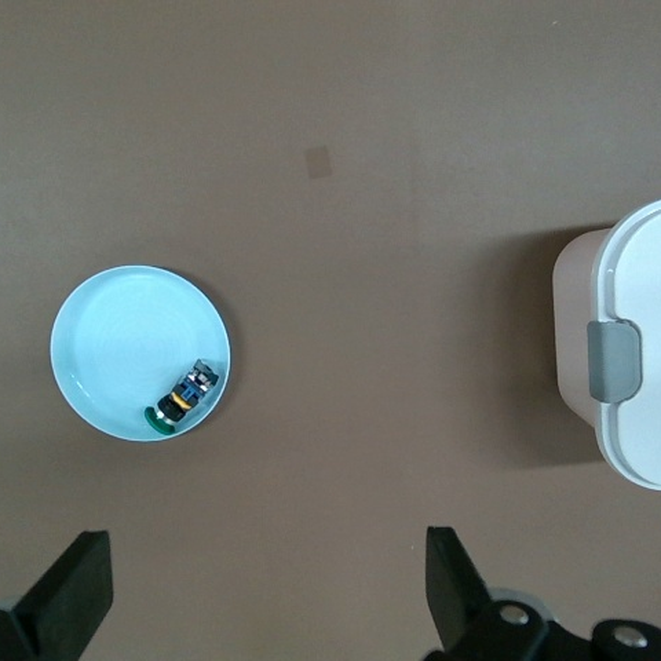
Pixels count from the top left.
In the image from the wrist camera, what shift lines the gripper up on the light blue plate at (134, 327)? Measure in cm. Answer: left by 17.0 cm and up by 3.7 cm
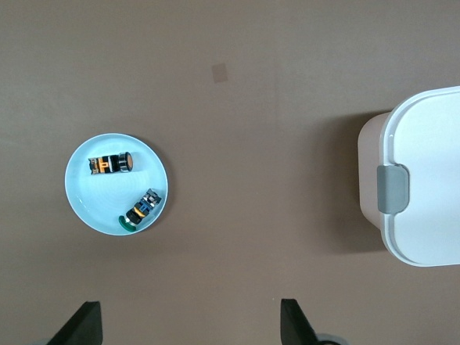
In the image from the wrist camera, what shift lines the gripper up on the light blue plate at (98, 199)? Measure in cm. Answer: left by 19.9 cm and up by 1.3 cm
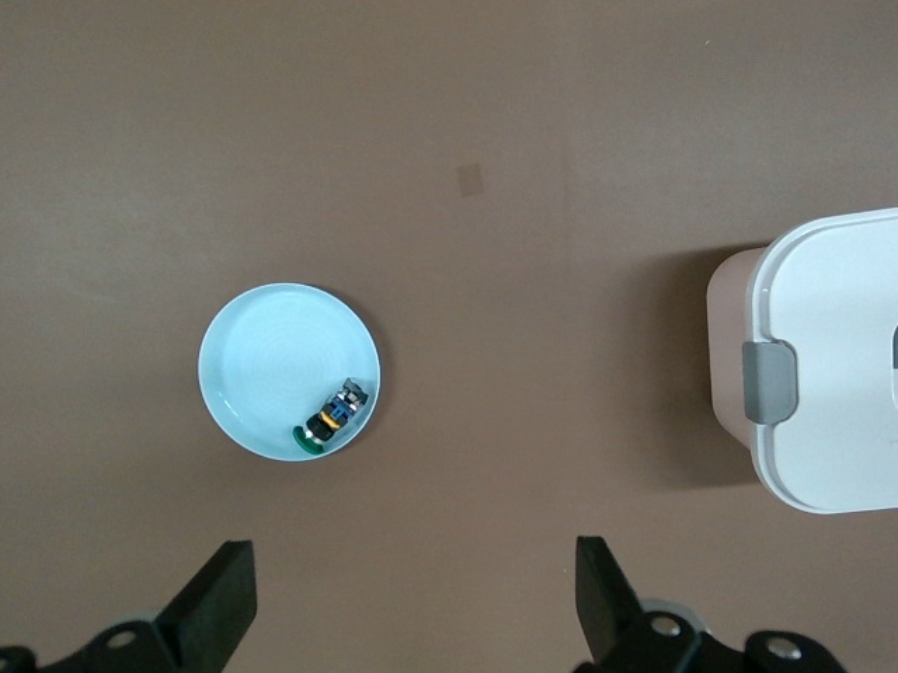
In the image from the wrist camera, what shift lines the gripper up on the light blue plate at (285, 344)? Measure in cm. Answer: left by 16.4 cm and up by 2.6 cm
